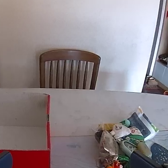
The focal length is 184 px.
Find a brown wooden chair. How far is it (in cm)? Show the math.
Position in the image: (70, 69)
Edges: (39, 68), (98, 70)
Span in pixels = sqrt((98 - 39)^2 + (70 - 68)^2) = 59 px
Physical span ≈ 44.2 cm
Distance = focal length * physical span / span in pixels = 184 * 44.2 / 59 = 137.8 cm
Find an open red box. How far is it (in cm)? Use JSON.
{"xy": [24, 158], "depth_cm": 31.8}
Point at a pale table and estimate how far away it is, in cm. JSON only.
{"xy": [98, 105], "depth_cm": 69.1}
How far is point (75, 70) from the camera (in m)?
1.380
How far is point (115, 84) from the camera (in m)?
1.587
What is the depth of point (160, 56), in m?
3.010
